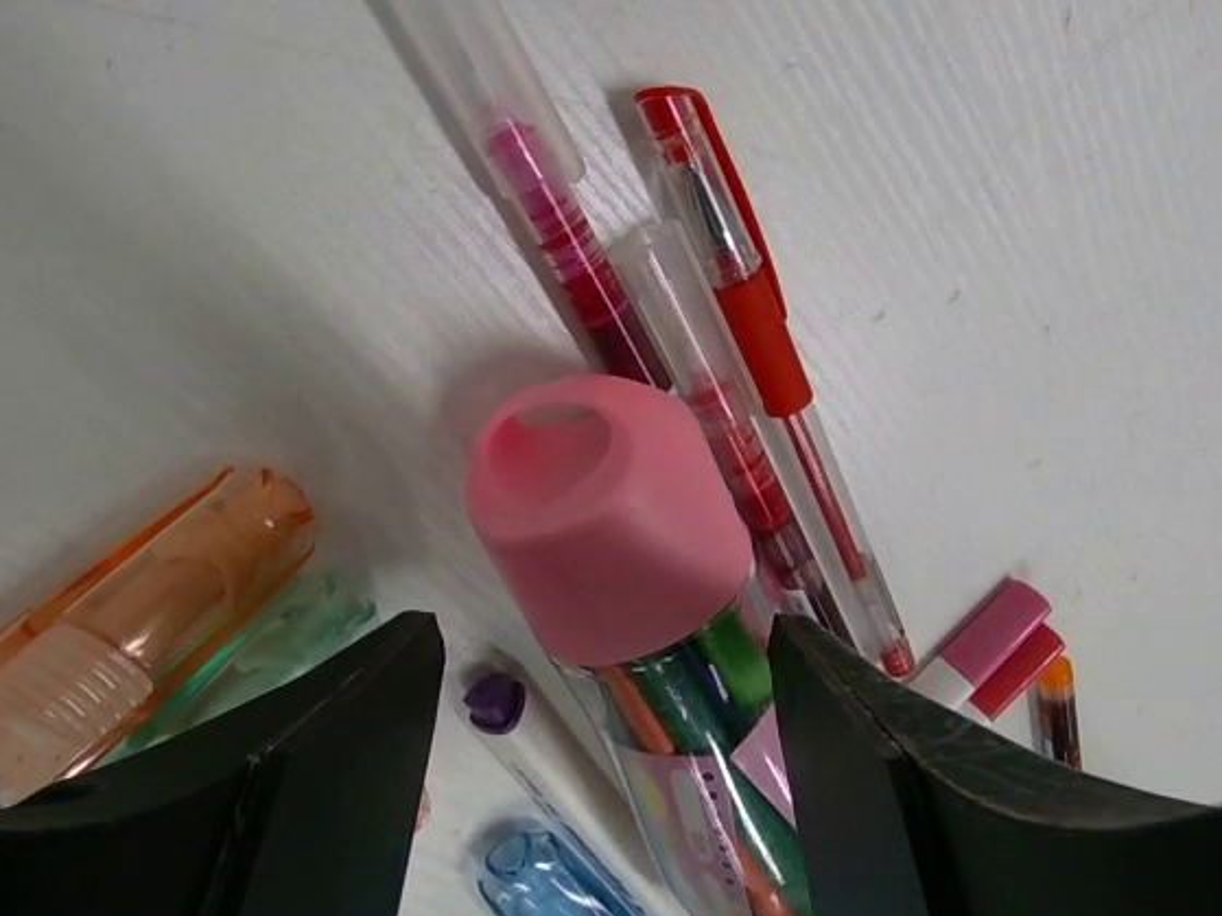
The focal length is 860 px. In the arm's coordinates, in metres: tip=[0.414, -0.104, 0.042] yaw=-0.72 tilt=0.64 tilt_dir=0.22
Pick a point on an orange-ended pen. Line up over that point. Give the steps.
Orange-ended pen: pixel (705, 191)
Where the gripper would land: (602, 630)
Gap right in the picture ≈ 0.029 m
Gap up in the picture ≈ 0.070 m
Picture right, in the arm's axes = (cos(yaw), sin(yaw)) = (cos(-0.72), sin(-0.72)) = (0.752, -0.659)
Picture up, in the arm's axes = (-sin(yaw), cos(yaw)) = (0.659, 0.752)
Move = gap right * picture right + gap up * picture up = 0.029 * (0.752, -0.659) + 0.070 * (0.659, 0.752) = (0.068, 0.034) m
Target = tip + move = (0.414, -0.104) + (0.068, 0.034) = (0.482, -0.070) m
Distance to move = sqrt(0.068^2 + 0.034^2) = 0.076 m
Already lined up (within 0.02 m)? 0.076 >= 0.02, so no
